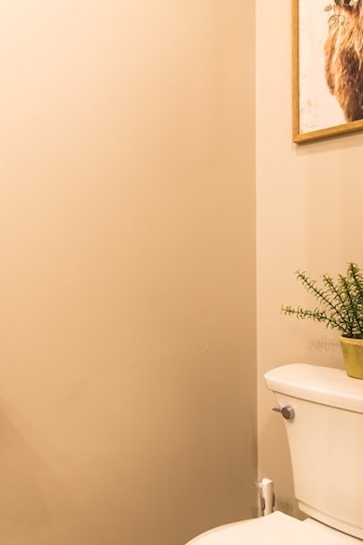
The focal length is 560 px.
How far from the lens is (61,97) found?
139 centimetres

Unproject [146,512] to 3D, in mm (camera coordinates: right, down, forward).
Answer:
(-98, 680, 1561)

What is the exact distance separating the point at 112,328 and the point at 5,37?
75 cm

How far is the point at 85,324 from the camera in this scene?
4.69 ft

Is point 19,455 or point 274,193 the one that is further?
point 274,193

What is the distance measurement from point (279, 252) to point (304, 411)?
0.55 m

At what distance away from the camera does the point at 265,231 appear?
1820 mm

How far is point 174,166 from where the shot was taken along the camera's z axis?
5.33ft

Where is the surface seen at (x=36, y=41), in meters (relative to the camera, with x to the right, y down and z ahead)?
(-0.35, -0.55, 1.34)

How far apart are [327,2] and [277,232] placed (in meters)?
0.68

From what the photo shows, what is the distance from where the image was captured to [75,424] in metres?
1.41

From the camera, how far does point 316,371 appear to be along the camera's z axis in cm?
152

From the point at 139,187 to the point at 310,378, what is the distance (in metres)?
0.69

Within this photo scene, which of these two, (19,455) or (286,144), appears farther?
(286,144)

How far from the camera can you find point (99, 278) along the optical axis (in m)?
1.46

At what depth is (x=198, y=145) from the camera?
1.68 m

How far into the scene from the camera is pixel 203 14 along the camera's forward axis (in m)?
1.69

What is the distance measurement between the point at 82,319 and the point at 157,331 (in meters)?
0.25

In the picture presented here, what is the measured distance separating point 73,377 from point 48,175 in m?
0.51

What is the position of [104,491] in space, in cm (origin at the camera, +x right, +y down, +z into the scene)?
(-20, 58, 147)

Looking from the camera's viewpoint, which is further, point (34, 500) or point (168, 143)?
point (168, 143)
